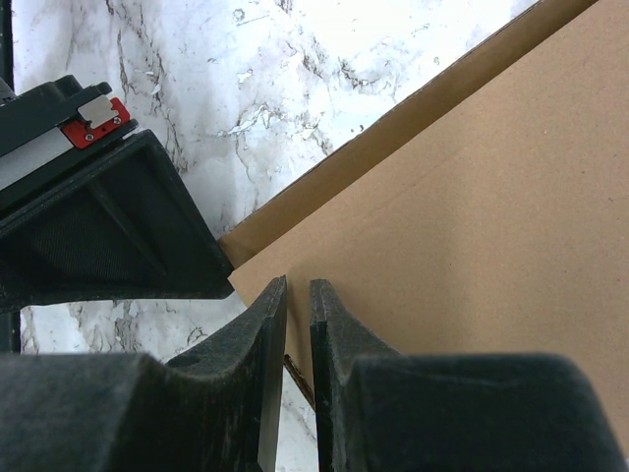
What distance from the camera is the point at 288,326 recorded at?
15.5 cm

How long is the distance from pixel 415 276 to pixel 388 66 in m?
0.096

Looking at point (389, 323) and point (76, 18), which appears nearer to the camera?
point (389, 323)

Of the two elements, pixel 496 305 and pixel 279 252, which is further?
pixel 279 252

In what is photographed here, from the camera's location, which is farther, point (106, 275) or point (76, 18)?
point (76, 18)

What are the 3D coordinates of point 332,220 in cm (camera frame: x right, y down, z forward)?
(0.6, -0.7, 14.9)

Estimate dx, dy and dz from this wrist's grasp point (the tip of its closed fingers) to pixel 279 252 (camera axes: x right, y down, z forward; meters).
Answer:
(-0.008, -0.012, 0.007)

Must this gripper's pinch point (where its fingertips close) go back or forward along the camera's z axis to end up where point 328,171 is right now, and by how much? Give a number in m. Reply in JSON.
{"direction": "forward", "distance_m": 0.022}

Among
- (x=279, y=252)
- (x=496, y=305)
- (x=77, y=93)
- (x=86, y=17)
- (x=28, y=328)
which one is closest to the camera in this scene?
(x=77, y=93)

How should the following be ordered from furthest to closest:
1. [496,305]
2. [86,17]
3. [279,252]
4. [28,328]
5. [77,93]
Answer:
[28,328] → [86,17] → [279,252] → [496,305] → [77,93]

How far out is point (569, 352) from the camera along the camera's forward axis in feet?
0.417

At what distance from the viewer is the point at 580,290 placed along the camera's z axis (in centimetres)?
12.5

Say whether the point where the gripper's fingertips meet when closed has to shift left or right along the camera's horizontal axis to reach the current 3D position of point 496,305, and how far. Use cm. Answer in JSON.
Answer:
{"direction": "right", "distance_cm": 6.9}

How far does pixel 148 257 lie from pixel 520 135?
13.9 centimetres

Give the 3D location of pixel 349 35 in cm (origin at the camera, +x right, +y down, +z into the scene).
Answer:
(1.5, -9.2, 17.6)

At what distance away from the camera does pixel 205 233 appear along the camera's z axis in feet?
0.516

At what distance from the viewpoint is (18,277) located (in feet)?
0.384

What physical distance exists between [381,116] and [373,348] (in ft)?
0.395

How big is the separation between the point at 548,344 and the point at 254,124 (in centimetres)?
15.5

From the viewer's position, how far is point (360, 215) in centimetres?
14.6

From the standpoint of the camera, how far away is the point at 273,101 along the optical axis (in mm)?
187

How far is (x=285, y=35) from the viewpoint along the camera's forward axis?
0.183 meters

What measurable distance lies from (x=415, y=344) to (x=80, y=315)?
193 mm

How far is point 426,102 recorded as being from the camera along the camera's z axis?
0.518ft

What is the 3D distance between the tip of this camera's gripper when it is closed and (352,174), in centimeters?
5.4

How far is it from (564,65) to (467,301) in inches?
3.36

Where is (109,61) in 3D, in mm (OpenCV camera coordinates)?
(-113, -96, 209)
